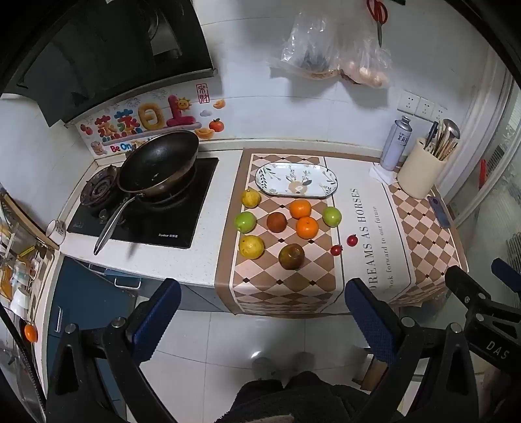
If the larger brown fruit located at (291,256) and the black wok traded places, would the larger brown fruit located at (291,256) then be on the left or right of the black wok in the photo?
A: right
B: left
B: left
A person stands opposite the camera, facing it. Is 'reach left from the black wok' the right advice for getting the larger brown fruit located at (291,256)?
A: no
B: yes
B: yes
